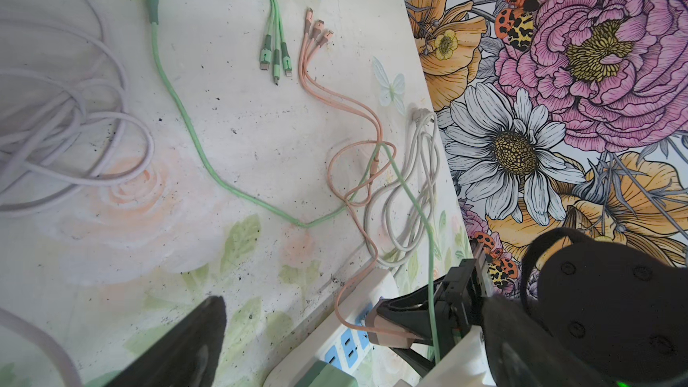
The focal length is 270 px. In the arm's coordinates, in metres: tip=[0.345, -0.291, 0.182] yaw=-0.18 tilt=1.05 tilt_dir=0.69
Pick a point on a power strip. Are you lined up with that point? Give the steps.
Power strip: at (335, 344)
Going straight down, the gripper lands at: (188, 270)
Error right in the picture ≈ 0.132 m
Error up in the picture ≈ -0.074 m
Picture right, in the arm's axes = (cos(yaw), sin(yaw)) = (cos(-0.18), sin(-0.18)) = (0.984, -0.179)
Picture up, in the arm's axes = (-sin(yaw), cos(yaw)) = (0.179, 0.984)
Move = error right × picture right + error up × picture up = 0.132 × (0.984, -0.179) + (-0.074) × (0.179, 0.984) = (0.117, -0.096) m
New position = tip + move = (0.345, -0.291) + (0.117, -0.096) = (0.462, -0.387) m
Length of the move = √(0.117² + (-0.096)²) = 0.151 m
Lined up (within 0.02 m)? 0.151 ≥ 0.02, so no
